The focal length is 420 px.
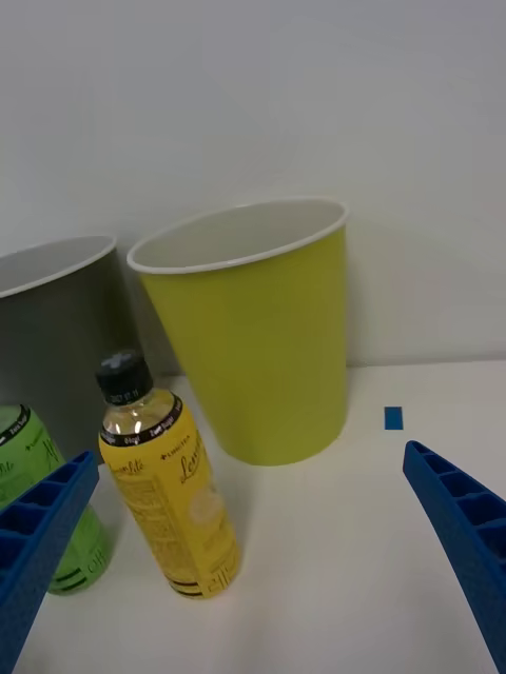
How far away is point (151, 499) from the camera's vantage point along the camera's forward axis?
0.263 m

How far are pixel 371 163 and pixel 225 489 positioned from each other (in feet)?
1.197

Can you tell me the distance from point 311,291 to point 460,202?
0.215 m

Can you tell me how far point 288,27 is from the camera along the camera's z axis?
14.73 inches

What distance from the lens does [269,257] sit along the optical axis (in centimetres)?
30.4

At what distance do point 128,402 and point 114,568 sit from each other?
20.9 cm

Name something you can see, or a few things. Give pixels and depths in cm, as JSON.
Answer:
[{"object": "green bottle", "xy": [82, 554], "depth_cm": 33.8}, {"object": "yellow bottle", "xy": [170, 484], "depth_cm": 26.1}]

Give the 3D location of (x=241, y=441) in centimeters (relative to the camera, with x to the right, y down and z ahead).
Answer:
(-1.0, 10.7, 42.3)

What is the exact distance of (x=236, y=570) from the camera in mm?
332

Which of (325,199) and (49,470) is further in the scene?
(325,199)

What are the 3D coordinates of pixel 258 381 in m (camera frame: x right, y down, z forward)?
(0.006, 0.039, 0.370)

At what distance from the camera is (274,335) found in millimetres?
344

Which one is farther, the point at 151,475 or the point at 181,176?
the point at 181,176

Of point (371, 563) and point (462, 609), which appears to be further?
point (371, 563)

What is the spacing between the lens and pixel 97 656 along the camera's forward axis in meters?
0.303

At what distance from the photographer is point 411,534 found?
0.336 m

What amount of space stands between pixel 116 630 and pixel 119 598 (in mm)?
25

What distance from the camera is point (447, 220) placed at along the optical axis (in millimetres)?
436
